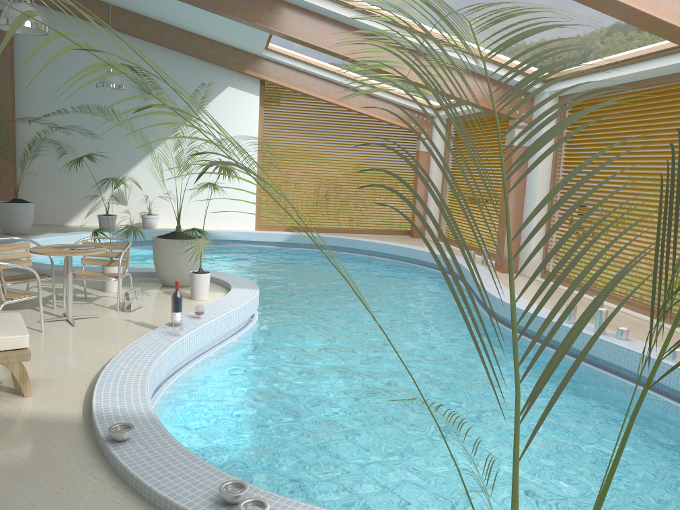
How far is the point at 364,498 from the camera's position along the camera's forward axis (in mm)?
3497

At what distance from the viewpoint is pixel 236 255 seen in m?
12.5

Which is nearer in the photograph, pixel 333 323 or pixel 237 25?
pixel 333 323

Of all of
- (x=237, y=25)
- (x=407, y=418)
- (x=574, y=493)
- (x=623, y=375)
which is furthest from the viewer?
(x=237, y=25)

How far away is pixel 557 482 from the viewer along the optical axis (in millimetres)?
3802

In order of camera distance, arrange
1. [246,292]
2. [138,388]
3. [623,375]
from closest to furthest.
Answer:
[138,388] < [623,375] < [246,292]

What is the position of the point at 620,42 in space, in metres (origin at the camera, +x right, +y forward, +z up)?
(7.69, 16.33, 5.84)

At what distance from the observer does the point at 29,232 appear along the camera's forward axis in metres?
12.4

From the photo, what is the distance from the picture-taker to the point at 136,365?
4558 mm

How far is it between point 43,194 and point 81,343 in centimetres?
985

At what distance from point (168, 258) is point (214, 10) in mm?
3972

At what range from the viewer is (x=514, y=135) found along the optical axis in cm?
1006

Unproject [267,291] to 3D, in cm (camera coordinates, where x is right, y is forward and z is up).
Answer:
(-110, 907, -56)

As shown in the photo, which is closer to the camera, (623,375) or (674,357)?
(674,357)

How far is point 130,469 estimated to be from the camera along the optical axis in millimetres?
3021

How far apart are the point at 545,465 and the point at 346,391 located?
69.9 inches

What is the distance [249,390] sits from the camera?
5.07 meters

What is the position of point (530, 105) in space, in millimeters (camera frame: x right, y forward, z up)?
(3210, 10049, 2513)

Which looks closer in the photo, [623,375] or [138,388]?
[138,388]

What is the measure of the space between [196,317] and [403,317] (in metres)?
2.95

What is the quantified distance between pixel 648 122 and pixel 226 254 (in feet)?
26.7

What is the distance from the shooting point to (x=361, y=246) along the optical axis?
13.5 m

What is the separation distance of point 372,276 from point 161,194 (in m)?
6.19
